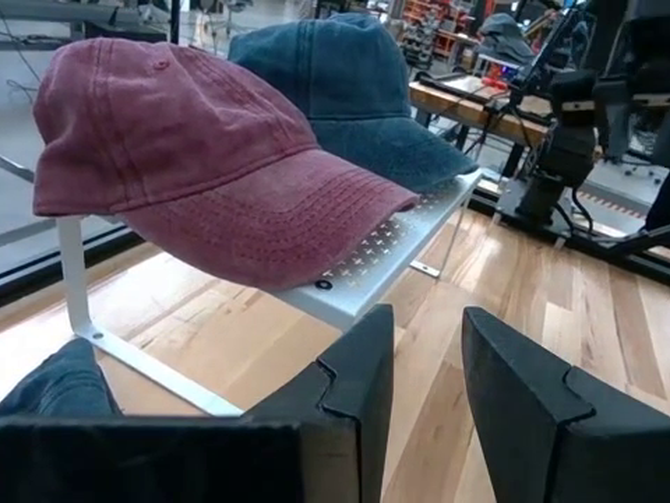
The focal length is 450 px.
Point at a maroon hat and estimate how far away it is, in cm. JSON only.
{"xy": [182, 151], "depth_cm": 23.4}
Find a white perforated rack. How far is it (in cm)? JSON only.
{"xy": [339, 298], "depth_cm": 24.2}
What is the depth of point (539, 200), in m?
0.759
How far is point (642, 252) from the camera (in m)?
0.778
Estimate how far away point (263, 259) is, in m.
0.227
